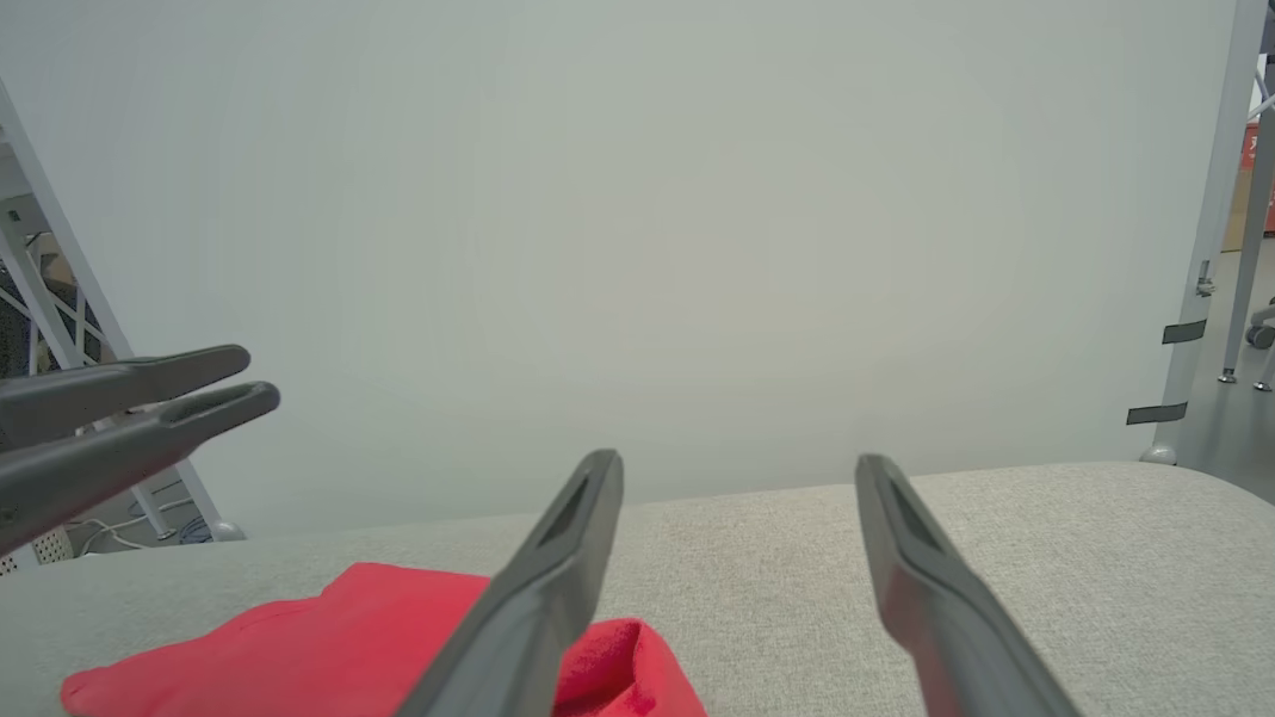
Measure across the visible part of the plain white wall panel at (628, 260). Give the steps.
Actual size ≈ 119.6 cm
Opposite edges: (87, 260), (1195, 260)
Size in the image = 1195 - 87 = 1108 px
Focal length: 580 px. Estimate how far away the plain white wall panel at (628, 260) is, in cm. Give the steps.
Depth = focal length · actual size / size in the image = 580 · 119.6 / 1108 = 62.6 cm
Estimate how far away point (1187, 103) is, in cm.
52.1
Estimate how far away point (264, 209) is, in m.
0.592
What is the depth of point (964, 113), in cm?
53.4
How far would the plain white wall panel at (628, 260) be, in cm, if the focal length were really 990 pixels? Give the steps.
Depth = focal length · actual size / size in the image = 990 · 119.6 / 1108 = 106.9 cm
